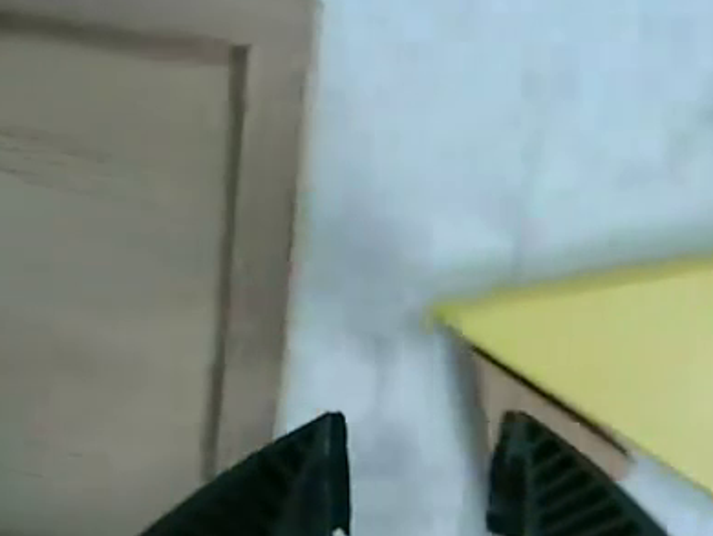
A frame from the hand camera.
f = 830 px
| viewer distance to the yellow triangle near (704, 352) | 146 mm |
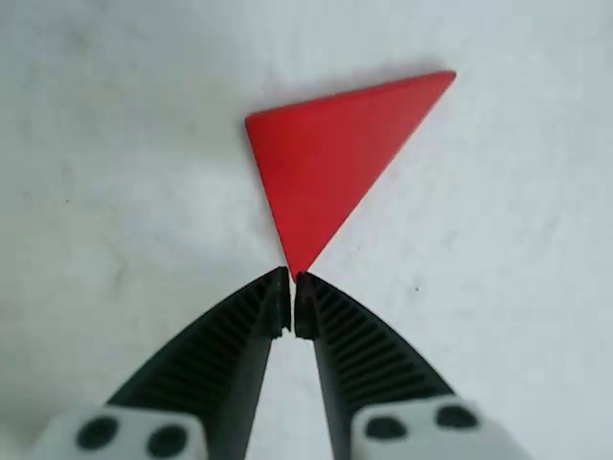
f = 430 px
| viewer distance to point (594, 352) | 192 mm |
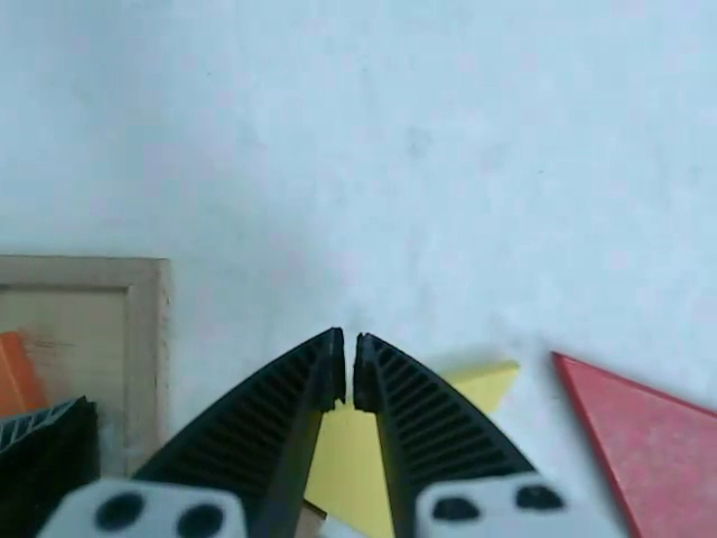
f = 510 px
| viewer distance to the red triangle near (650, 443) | 150 mm |
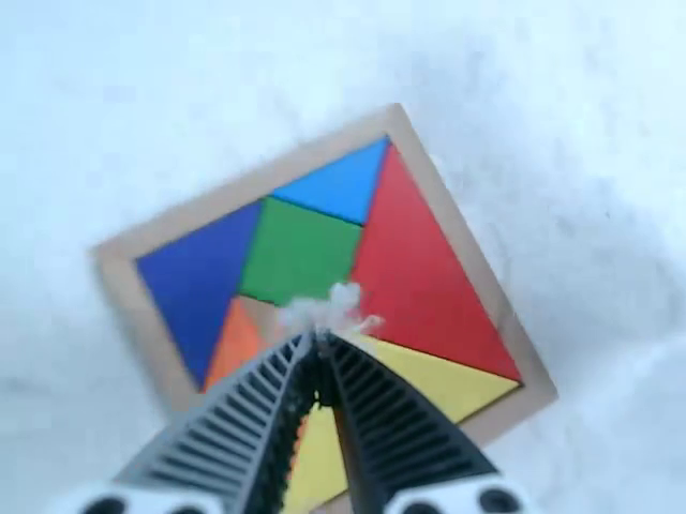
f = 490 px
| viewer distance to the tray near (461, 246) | 169 mm |
